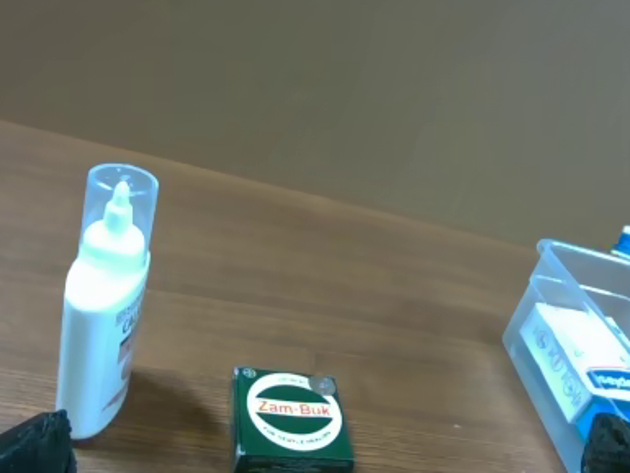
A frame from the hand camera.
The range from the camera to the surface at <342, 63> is 56.6 cm.
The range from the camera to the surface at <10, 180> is 47.5 cm.
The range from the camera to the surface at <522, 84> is 58.2 cm.
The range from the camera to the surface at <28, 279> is 37.1 cm.
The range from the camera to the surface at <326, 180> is 63.1 cm.
